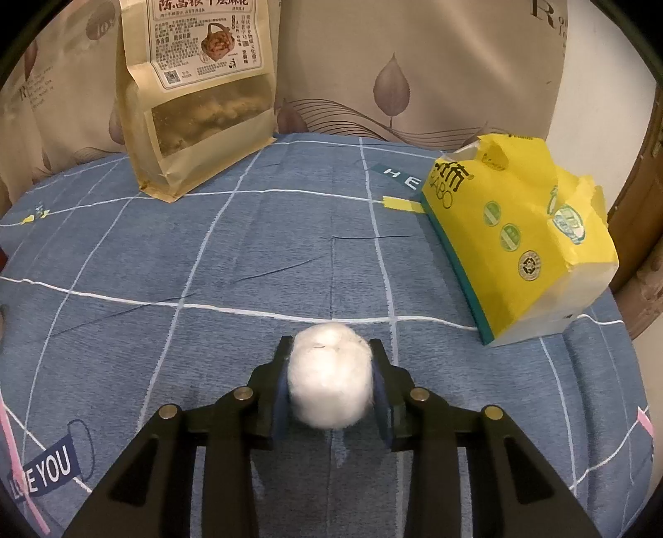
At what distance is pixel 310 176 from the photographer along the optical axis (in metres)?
0.231

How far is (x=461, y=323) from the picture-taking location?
0.143 meters

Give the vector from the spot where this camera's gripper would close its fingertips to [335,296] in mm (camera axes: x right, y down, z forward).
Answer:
(2, -28, 17)

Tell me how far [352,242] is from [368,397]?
114 mm

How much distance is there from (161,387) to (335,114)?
362 mm

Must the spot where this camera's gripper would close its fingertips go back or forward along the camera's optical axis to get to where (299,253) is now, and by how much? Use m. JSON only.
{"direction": "forward", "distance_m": 0.037}

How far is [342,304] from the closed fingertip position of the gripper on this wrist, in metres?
0.027

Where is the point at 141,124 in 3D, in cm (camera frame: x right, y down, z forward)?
(-15.8, -13.1, 13.9)

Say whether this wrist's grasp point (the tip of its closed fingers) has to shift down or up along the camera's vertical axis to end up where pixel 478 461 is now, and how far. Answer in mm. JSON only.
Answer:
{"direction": "down", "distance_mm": 18}

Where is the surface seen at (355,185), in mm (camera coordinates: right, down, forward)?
(23, -90, 227)

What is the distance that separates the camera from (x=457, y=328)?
5.50 inches

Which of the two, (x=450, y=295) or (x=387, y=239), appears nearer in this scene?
(x=450, y=295)

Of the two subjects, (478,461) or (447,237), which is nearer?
(478,461)

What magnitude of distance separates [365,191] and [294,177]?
2.69 inches

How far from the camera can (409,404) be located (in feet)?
0.238

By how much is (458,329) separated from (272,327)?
10.8 centimetres

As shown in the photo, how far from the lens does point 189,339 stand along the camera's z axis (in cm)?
11.9

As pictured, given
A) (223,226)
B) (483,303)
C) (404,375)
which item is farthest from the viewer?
(223,226)

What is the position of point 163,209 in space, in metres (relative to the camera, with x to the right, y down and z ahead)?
(-0.153, -0.066, 0.191)

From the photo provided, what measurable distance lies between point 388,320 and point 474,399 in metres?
0.068

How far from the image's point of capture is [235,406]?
2.74 inches

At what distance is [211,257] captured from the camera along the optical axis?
0.157 meters

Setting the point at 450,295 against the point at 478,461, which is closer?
the point at 478,461

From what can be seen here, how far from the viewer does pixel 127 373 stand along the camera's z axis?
10.0 cm

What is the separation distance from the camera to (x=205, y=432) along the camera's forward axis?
6.2 cm

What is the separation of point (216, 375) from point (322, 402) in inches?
2.32

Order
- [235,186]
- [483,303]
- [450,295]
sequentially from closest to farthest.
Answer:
[483,303]
[450,295]
[235,186]
